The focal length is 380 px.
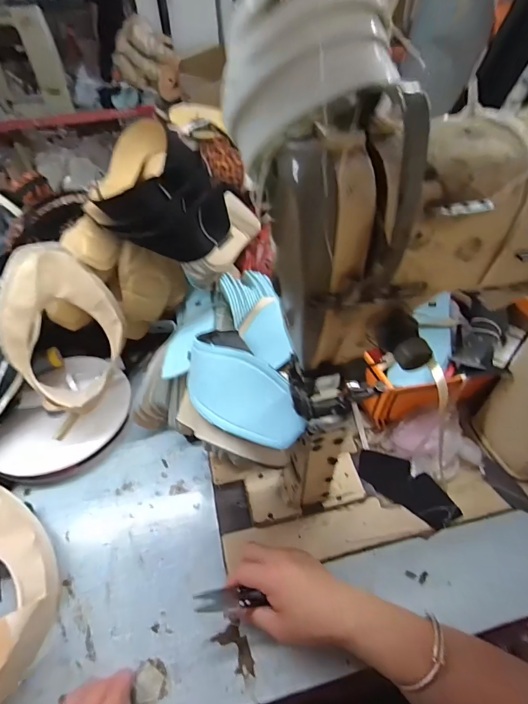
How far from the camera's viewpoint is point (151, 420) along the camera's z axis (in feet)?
1.706

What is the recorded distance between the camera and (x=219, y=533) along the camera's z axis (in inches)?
17.54

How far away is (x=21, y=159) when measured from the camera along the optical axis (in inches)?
81.84

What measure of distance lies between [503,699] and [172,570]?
324 millimetres

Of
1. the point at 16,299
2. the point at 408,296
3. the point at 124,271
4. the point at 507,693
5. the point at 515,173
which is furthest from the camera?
the point at 124,271

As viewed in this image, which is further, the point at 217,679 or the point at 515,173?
the point at 217,679

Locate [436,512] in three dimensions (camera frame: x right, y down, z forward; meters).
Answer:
(0.205, 0.191, 0.448)

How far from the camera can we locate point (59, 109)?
5.940 feet

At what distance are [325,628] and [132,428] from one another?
344 millimetres

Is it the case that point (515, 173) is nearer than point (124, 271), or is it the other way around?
point (515, 173)

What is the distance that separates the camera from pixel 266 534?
0.449 metres

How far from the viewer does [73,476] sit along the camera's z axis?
0.498 metres

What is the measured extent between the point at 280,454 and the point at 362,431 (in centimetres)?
20.2

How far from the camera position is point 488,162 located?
18.1 cm

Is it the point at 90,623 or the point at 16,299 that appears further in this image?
the point at 16,299

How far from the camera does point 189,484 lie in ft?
1.602

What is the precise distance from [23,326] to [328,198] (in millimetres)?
455

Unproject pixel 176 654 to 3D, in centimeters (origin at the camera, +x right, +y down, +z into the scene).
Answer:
(-8.6, 29.8, 37.1)

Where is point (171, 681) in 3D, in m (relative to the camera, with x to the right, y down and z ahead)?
(-0.088, 0.312, 0.356)

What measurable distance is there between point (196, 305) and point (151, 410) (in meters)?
0.172

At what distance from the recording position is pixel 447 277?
0.712ft

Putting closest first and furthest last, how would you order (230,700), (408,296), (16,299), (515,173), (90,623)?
(515,173)
(408,296)
(230,700)
(90,623)
(16,299)

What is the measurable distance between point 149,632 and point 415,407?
39.3 centimetres
